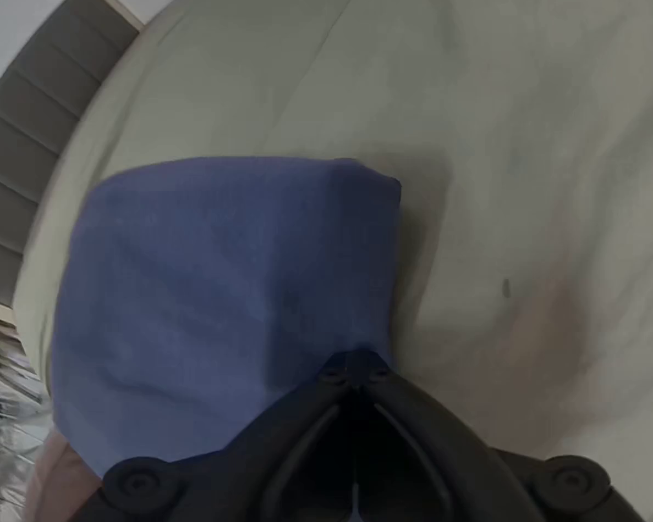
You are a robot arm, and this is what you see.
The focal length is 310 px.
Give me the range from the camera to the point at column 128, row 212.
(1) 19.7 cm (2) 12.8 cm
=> 2
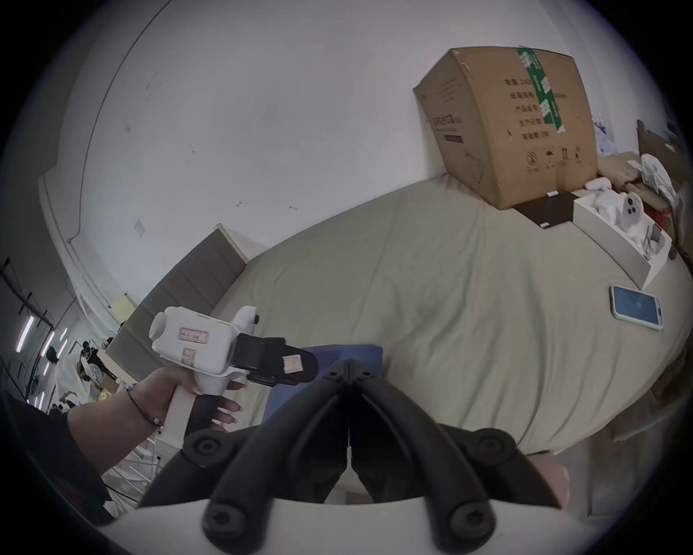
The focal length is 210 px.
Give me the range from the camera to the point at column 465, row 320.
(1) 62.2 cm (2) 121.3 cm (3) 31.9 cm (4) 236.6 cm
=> 3
